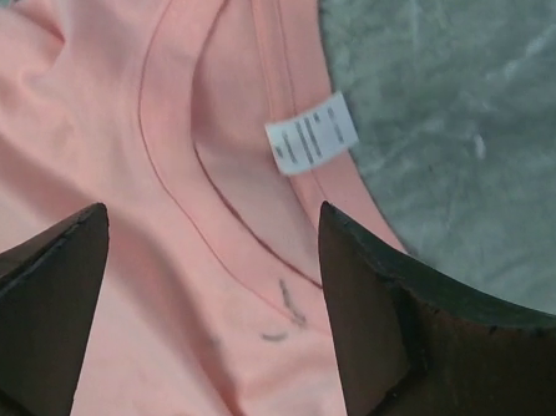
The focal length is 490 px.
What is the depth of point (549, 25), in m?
0.187
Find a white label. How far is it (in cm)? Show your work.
Position in the image: (306, 141)
Edges: (273, 154), (352, 118)
Size in pixels = sqrt((352 - 273)^2 + (154 - 118)^2) = 87 px
True size ≈ 3.7 cm
Depth = focal length * true size / size in pixels = 490 * 3.7 / 87 = 20.8 cm
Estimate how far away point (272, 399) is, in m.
0.241
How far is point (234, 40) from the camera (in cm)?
20.7
